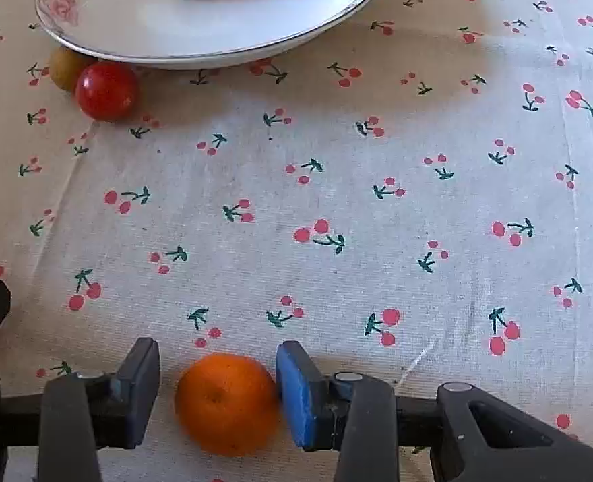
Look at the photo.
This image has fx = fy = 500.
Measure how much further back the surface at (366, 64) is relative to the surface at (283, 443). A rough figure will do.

7 cm.

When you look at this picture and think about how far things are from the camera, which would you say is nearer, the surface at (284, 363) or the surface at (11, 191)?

The surface at (284, 363).

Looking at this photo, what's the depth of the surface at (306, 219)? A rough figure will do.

20 cm.

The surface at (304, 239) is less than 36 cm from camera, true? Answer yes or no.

Yes.

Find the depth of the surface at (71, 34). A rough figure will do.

21 cm.

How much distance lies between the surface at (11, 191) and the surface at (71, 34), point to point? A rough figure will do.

8 cm.

